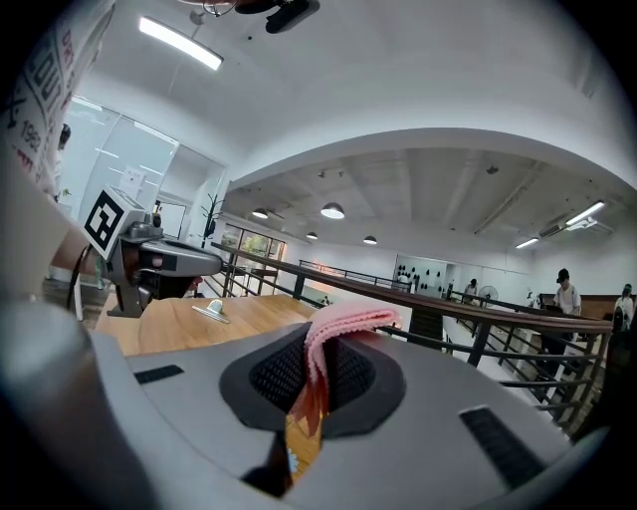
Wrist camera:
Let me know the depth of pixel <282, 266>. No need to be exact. 4 feet
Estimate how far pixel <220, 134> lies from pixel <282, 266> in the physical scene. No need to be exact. 9 feet
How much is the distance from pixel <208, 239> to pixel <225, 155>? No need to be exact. 5 feet
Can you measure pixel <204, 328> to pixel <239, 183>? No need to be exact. 9 feet
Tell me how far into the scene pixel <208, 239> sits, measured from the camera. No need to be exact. 7 feet
